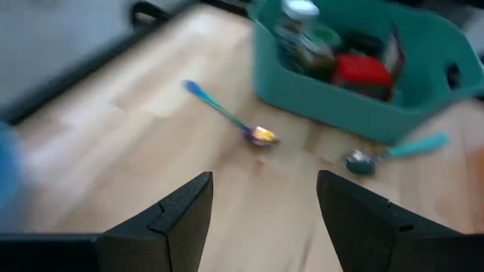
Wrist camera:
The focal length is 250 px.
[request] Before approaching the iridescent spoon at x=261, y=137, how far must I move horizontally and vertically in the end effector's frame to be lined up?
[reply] 1.1 centimetres right; 4.9 centimetres down.
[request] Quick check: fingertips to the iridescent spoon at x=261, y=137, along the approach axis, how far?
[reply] About 19.7 centimetres.
